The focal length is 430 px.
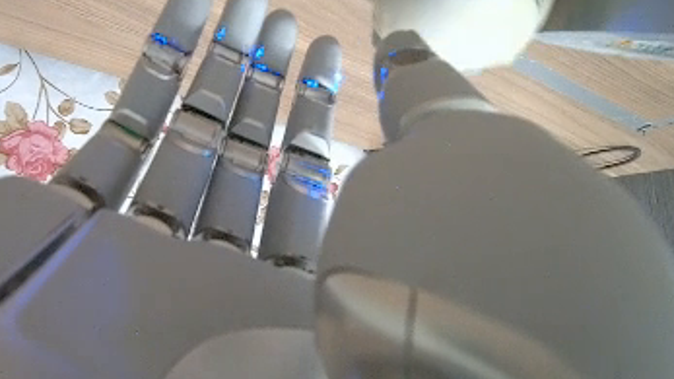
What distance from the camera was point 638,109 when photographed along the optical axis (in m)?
0.537

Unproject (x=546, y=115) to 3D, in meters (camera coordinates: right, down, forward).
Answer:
(0.221, -0.080, 0.548)

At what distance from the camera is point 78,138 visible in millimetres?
384

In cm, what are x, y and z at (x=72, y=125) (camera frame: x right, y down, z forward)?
(-26.6, -5.8, 38.1)

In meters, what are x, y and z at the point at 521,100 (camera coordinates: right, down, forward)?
(0.181, -0.089, 0.502)

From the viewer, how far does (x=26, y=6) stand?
0.944 feet

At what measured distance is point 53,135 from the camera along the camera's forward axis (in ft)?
1.204

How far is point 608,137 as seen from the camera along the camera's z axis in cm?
61.5

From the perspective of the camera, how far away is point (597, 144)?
64.2 centimetres

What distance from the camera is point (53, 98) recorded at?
371 mm

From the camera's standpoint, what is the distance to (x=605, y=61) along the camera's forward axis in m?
0.426

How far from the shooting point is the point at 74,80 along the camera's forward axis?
1.271ft
